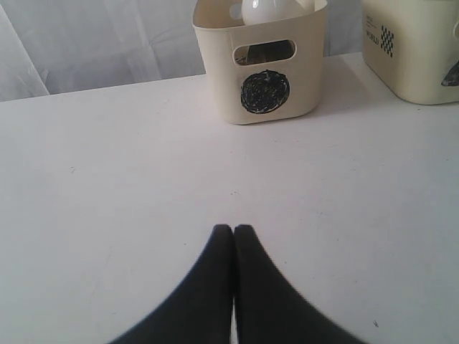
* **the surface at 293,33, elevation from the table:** 128 mm
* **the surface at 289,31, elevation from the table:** 131 mm
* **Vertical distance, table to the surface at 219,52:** 117 mm
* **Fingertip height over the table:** 160 mm
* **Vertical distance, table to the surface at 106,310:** 0 mm
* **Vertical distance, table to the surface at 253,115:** 21 mm
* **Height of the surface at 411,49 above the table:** 82 mm
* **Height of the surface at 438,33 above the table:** 106 mm
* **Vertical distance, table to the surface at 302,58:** 94 mm
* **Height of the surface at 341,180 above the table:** 0 mm
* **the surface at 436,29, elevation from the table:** 110 mm
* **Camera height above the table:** 252 mm
